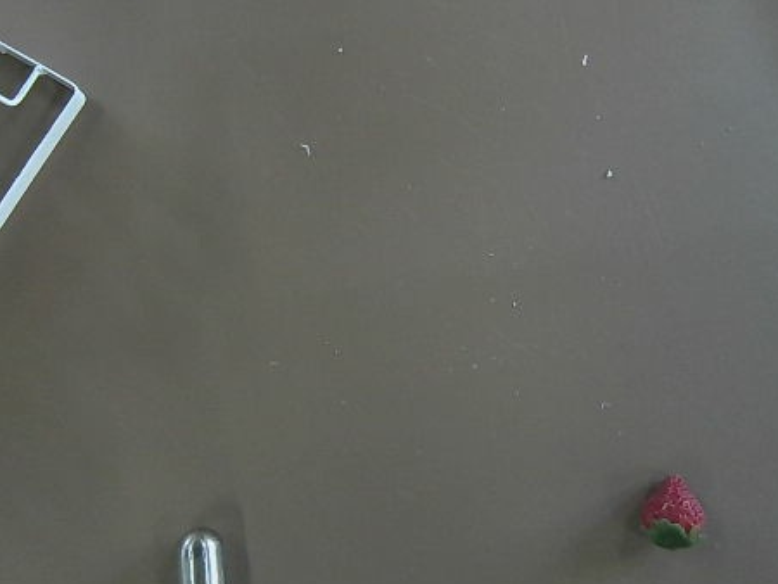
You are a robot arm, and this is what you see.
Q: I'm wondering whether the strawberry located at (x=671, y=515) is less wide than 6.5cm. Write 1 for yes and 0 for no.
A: 1
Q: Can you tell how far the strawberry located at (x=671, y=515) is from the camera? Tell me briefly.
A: That's 42cm.
